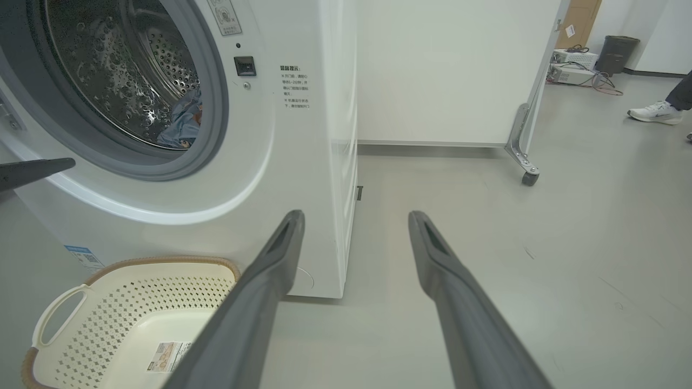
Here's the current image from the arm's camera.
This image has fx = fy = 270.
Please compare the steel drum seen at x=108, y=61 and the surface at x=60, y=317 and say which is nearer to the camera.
the surface at x=60, y=317
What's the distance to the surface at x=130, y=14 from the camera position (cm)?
64.7 cm
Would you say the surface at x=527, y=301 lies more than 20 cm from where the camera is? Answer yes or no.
yes
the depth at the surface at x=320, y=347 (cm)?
51.7 cm
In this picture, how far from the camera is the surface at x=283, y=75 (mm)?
298 mm
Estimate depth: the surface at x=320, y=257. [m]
0.485 m
